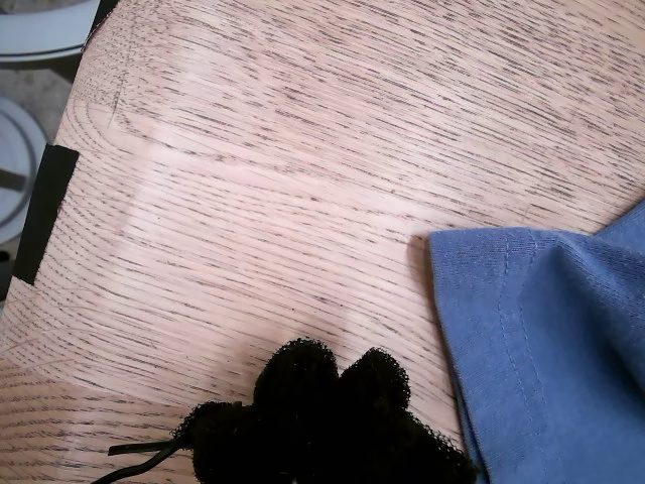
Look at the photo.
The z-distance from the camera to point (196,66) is 0.110 m.
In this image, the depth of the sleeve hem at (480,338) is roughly 0.117 m.
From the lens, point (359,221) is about 0.117 m away.
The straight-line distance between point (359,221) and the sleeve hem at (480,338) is 0.056 m.
